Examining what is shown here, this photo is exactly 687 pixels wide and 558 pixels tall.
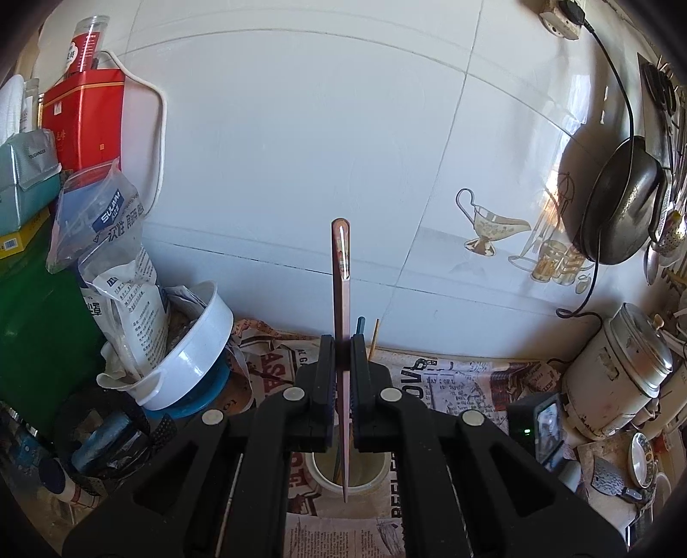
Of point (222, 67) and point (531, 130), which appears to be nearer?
point (222, 67)

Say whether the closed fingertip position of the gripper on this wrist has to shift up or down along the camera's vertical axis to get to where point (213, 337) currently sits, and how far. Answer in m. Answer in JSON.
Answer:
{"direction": "down", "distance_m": 0.030}

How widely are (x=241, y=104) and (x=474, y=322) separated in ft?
1.522

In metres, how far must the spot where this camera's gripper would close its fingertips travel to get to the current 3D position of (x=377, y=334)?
0.293

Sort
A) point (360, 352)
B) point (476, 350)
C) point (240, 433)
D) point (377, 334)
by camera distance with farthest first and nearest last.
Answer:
point (476, 350) → point (377, 334) → point (360, 352) → point (240, 433)

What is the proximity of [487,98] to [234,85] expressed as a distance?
28.4cm

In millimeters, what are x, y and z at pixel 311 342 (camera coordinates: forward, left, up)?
(387, 49, -99)

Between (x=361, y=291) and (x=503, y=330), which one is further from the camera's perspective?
(x=503, y=330)

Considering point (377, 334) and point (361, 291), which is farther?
point (377, 334)

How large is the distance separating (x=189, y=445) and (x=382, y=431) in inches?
2.19

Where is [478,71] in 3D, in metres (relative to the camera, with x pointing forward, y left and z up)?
(0.198, -0.150, 0.228)

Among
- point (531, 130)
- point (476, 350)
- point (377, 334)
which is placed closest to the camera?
point (531, 130)

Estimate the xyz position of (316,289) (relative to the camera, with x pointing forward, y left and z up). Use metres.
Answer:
(0.372, 0.039, -0.017)

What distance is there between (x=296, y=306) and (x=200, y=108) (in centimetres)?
30.6

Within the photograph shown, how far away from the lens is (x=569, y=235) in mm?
304

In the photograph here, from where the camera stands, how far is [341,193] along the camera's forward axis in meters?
0.294

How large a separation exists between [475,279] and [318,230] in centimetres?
23.6

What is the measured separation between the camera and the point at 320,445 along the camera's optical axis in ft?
0.215

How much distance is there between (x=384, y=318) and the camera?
401 millimetres

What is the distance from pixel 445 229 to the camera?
316 millimetres

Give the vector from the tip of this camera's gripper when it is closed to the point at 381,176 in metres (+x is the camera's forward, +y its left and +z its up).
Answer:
(0.150, -0.042, 0.148)

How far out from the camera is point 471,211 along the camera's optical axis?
11.78 inches

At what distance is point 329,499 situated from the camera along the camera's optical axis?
0.823 feet

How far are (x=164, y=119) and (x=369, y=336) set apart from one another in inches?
17.31

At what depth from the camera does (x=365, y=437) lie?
0.216 feet

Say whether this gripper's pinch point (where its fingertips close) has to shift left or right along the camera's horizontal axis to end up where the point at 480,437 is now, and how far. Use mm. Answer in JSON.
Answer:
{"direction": "right", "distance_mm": 38}

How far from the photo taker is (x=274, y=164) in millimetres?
274
